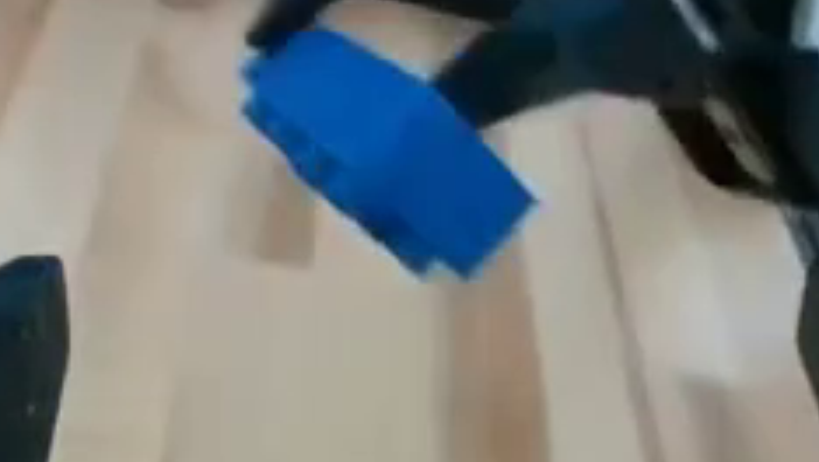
Planning a pinch grasp on the brick: how wide is it?
26 millimetres
If I'm looking through this camera, how far away is the brick?
189 millimetres
